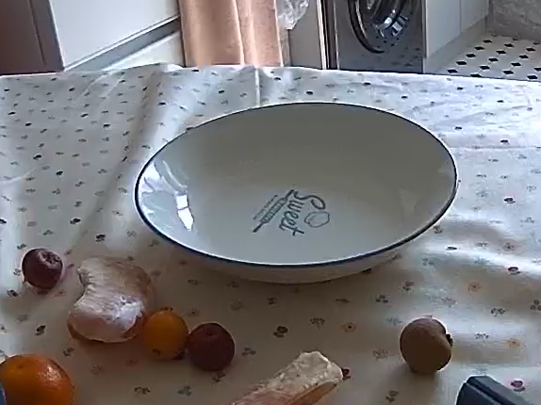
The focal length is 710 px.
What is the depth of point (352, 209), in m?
0.47
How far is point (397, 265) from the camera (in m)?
0.42
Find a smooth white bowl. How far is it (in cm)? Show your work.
Pixel: (292, 189)
Opposite edges: (135, 192), (454, 192)
Size in the image = 454 − 135 = 319 px
Real size ≈ 20.4 cm
Depth = focal length × real size ÷ size in the image = 710 × 20.4 ÷ 319 = 45.4 cm
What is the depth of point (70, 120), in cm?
66.9
